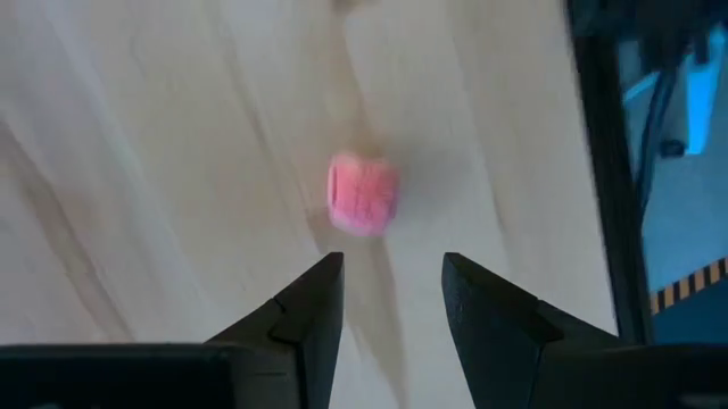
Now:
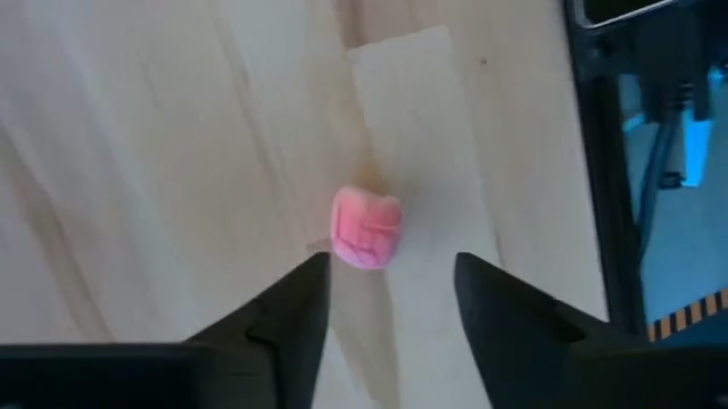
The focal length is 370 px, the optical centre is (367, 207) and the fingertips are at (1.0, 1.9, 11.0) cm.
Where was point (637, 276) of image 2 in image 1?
[638, 237]
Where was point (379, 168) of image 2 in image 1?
[374, 134]
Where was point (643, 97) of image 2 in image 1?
[641, 47]
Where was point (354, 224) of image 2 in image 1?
[349, 187]
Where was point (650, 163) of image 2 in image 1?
[649, 120]
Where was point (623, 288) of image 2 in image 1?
[625, 251]
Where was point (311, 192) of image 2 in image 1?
[305, 159]
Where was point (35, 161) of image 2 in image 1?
[28, 138]
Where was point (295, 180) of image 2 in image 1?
[288, 146]
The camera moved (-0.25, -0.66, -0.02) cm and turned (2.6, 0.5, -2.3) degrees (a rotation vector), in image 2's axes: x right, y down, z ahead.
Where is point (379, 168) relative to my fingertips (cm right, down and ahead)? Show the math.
Match in image 1: (374, 134)
Lens distortion: small
Corrected for the turn = (374, 134) rotated by (-2.6, -0.5, 2.3) degrees = (373, 152)
Shift in y = 152 - 168 = -16 px
Pixels from centre = 152 - 207 = -55 px
Depth = (focal length · move down - pixels from centre · move ahead) / shift = (370 · (-0.66) - (-55) · (-0.02)) / (-16) = (-244.2 - 1.1) / (-16) = -245.3 / (-16) = 15.3 cm
Right of the camera = (x - centre x) · depth / focal length = (379 - 367) · 15.3 / 370 = 0.5 cm
Down from the camera = (y - centre y) · depth / focal length = (168 - 207) · 15.3 / 370 = -1.6 cm
From the fingertips = (right, down, depth) - fingertips = (0.5, -1.6, 15.3) - (1.0, 1.9, 11.0) = (-0.5, -3.5, 4.3) cm
Is that point where the fingertips would close? no
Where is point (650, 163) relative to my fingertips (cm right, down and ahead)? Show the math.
Match in image 1: (649, 120)
Lens distortion: small
Corrected for the turn = (649, 120) rotated by (-2.6, -0.5, 2.3) degrees = (644, 149)
Shift in y = 149 - 163 = -14 px
Pixels from centre = 149 - 207 = -58 px
Depth = (focal length · move down - pixels from centre · move ahead) / shift = (370 · (-0.66) - (-58) · (-0.02)) / (-14) = (-244.2 - 1.16) / (-14) = -245.36 / (-14) = 17.5 cm
Right of the camera ≈ 13.6 cm
Down from the camera ≈ -2.2 cm
From the fingertips = (right, down, depth) - fingertips = (13.6, -2.2, 17.5) - (1.0, 1.9, 11.0) = (12.6, -4.1, 6.5) cm
Is that point where the fingertips would close? no
